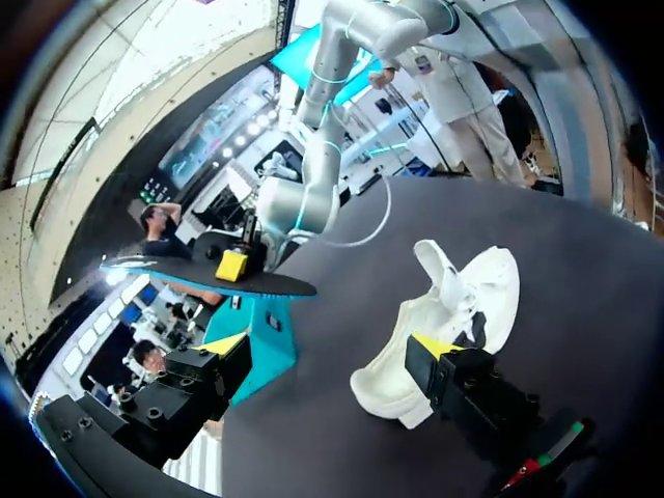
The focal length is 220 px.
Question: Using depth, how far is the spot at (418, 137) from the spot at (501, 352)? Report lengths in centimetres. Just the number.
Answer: 217.2

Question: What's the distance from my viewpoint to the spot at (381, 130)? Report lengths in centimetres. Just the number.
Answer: 197.2

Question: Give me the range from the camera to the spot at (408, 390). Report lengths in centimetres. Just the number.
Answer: 19.3

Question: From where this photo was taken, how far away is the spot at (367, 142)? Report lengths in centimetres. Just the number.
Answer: 199.7

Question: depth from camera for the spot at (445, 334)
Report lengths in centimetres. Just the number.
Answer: 19.0

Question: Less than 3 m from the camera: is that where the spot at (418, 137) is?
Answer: yes

